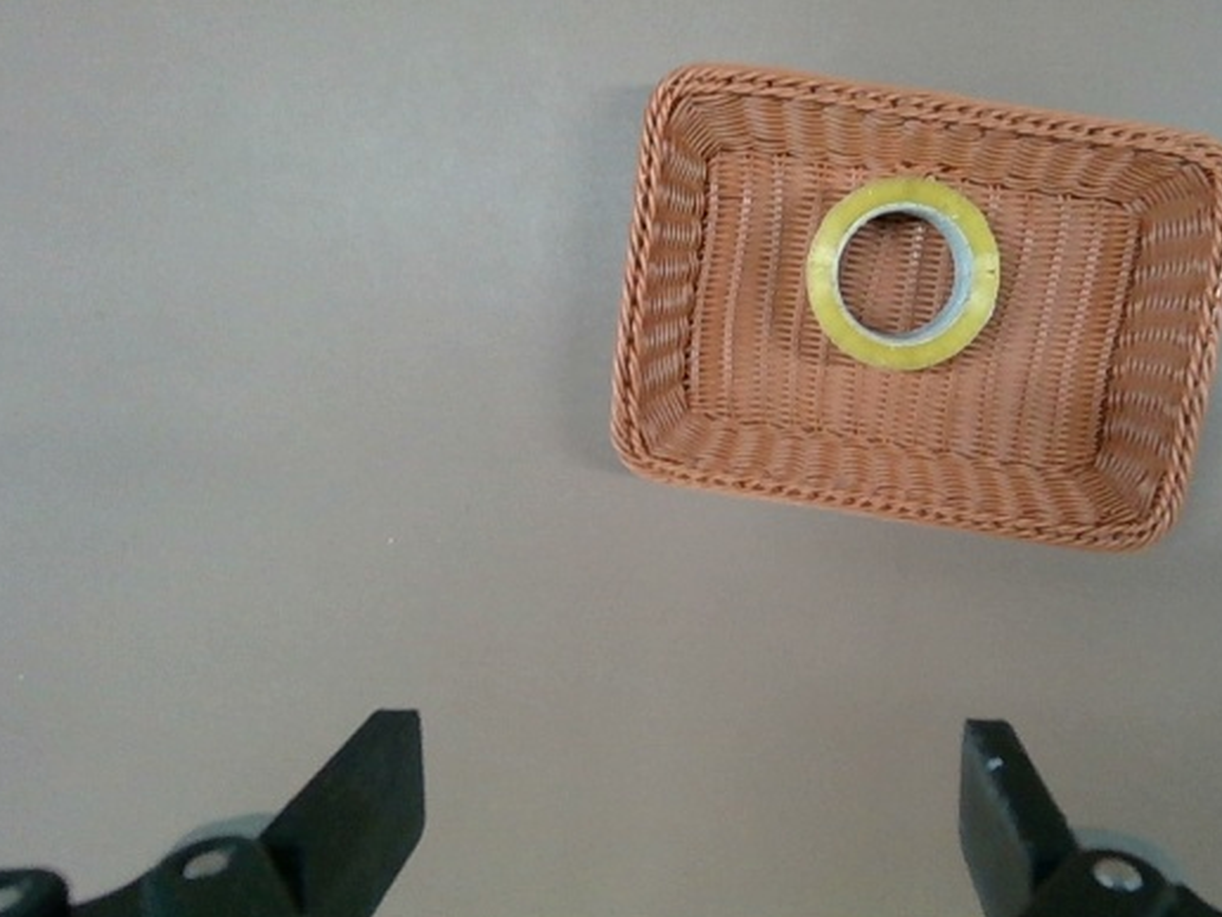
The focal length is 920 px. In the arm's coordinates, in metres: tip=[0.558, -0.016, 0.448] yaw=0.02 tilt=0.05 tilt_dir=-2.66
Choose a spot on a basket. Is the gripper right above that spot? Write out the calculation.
Basket: pixel (931, 105)
Going straight down, the gripper lands at: (767, 444)
Offset right in the image ≈ 0.098 m
Offset up in the image ≈ 0.198 m
Image right, in the arm's axes = (cos(yaw), sin(yaw)) = (cos(0.02), sin(0.02)) = (1.000, 0.020)
Image up, in the arm's axes = (-sin(yaw), cos(yaw)) = (-0.020, 1.000)
Move = offset right × image right + offset up × image up = 0.098 × (1.000, 0.020) + 0.198 × (-0.020, 1.000) = (0.094, 0.200) m
Target = tip + move = (0.558, -0.016) + (0.094, 0.200) = (0.652, 0.184) m
Length of the move = √(0.094² + 0.200²) = 0.221 m
Lined up (within 0.02 m)? 0.221 ≥ 0.02, so no
